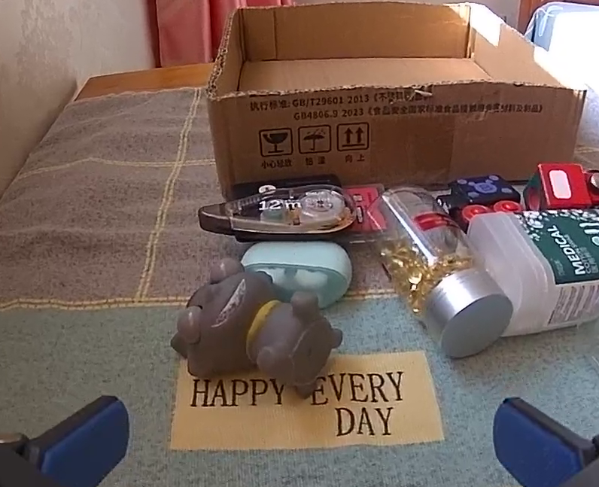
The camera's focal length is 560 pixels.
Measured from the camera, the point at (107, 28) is 71.7 cm away.
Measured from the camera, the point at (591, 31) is 110.8 cm away.
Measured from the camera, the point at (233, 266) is 26.3 cm away.
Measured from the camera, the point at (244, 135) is 34.6 cm away.
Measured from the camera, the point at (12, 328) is 28.9 cm away.
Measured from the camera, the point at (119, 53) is 77.5 cm away.
